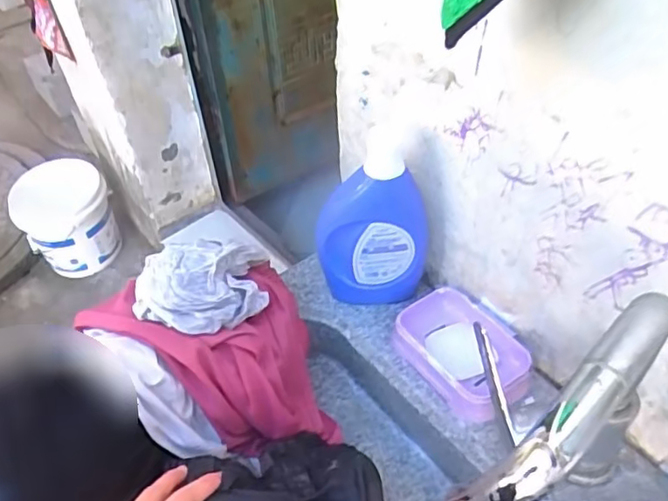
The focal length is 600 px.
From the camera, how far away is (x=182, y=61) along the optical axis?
150.7cm

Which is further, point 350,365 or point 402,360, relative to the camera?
point 350,365

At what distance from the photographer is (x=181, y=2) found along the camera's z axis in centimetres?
148.2

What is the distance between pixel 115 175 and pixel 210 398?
1489 mm

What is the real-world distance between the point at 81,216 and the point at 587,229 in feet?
5.37

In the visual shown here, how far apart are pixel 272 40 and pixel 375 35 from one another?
1.08 meters

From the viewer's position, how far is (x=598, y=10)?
36.2cm

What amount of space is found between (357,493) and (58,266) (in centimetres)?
168.1

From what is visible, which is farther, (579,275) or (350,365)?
(350,365)

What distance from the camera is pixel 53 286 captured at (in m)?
1.85

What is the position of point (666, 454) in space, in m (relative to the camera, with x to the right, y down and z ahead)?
(0.270, 0.166, 0.503)

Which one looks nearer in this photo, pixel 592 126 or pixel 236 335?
pixel 592 126

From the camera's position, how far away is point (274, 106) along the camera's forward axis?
67.23 inches

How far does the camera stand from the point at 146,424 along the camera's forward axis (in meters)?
0.52

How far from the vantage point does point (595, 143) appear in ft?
1.34

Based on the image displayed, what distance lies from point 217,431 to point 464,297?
27.4 centimetres

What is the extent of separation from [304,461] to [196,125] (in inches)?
50.61

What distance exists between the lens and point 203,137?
1.69 meters

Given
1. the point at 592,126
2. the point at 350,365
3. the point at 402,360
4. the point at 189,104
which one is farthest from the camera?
the point at 189,104

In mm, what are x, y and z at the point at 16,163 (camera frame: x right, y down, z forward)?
(-1325, -362, 2425)

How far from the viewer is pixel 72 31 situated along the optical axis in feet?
4.90

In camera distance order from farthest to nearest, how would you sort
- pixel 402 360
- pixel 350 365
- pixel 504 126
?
pixel 350 365
pixel 402 360
pixel 504 126

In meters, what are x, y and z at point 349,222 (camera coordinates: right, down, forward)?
(0.015, -0.027, 0.566)
